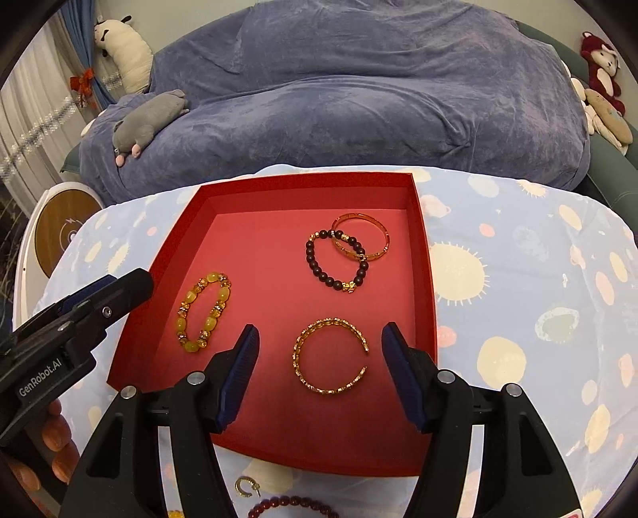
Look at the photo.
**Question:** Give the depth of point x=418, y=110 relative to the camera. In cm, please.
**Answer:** approximately 56.4 cm

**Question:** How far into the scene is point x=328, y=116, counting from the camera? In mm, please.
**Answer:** approximately 612 mm

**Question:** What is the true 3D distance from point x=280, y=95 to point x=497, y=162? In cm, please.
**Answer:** approximately 76.5 cm

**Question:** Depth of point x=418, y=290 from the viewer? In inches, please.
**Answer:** approximately 7.0 in

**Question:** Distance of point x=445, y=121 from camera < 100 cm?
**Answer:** yes

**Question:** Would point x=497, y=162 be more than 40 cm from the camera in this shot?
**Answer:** yes

